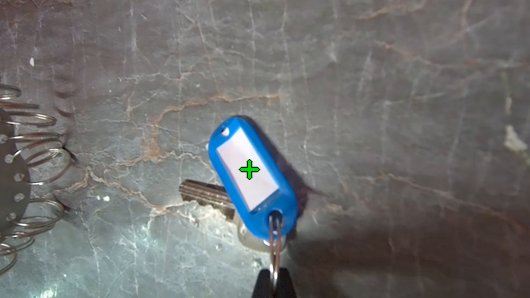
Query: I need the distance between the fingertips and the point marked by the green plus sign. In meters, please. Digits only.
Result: 0.04
